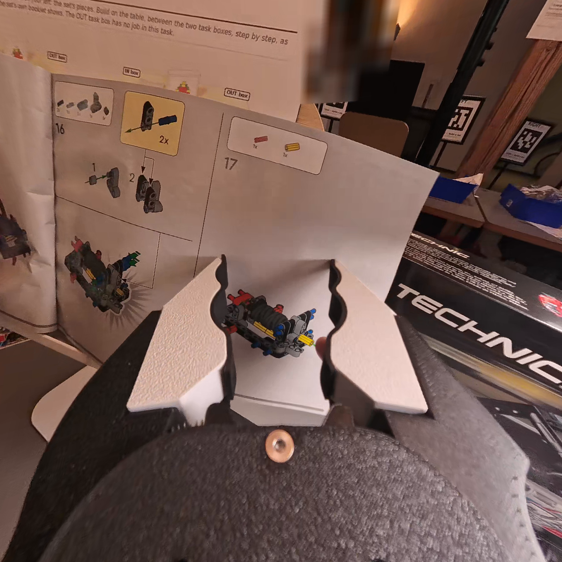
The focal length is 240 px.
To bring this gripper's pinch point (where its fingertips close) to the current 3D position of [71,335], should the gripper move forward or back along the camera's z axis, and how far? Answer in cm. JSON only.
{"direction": "forward", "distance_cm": 4.0}

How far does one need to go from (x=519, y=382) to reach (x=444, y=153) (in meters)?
5.507

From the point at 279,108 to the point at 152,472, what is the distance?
0.161 m

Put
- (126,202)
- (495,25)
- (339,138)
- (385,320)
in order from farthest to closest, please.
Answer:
(495,25), (126,202), (339,138), (385,320)

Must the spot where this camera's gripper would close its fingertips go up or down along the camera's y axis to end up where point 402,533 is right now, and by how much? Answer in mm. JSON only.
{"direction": "down", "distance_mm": 56}

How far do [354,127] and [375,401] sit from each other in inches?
57.13

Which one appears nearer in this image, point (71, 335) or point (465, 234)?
point (71, 335)

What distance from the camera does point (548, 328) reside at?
154mm

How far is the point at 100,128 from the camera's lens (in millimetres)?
146

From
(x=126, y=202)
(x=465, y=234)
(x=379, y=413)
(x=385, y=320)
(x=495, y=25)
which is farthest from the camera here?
(x=465, y=234)

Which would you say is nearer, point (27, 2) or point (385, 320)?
point (385, 320)

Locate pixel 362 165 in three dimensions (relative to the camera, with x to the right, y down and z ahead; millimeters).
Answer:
(43, -61, 125)

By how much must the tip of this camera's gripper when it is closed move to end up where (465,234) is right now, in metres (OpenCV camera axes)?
(1.201, -0.292, 1.385)

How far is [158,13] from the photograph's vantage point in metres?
0.137

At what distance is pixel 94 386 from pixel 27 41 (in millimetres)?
243

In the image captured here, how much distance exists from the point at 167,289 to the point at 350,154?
0.138 metres

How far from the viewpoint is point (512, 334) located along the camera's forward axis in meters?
0.167

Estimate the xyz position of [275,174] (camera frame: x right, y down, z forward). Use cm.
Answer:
(-0.3, -6.0, 13.2)

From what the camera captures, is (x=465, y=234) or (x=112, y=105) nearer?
(x=112, y=105)

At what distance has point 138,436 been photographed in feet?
0.178

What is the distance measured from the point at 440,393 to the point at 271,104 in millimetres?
154

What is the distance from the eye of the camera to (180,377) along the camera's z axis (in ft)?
0.221

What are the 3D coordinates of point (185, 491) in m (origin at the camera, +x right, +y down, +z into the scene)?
(-0.017, 0.039, 0.043)

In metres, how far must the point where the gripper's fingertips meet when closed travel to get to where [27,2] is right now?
0.234

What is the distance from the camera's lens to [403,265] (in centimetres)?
19.8

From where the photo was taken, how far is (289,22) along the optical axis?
12.4 centimetres

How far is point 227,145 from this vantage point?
0.429 ft
